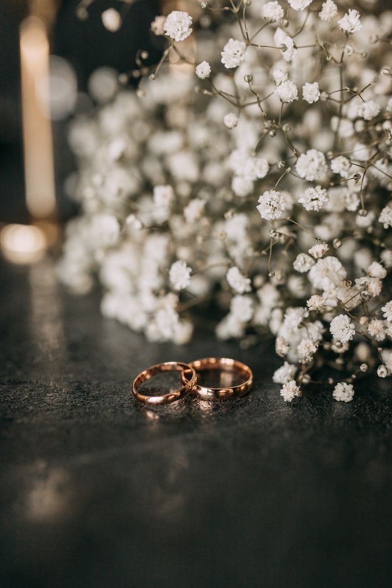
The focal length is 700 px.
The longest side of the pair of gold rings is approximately 1.4 inches.
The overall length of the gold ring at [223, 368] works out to 0.9 inches.
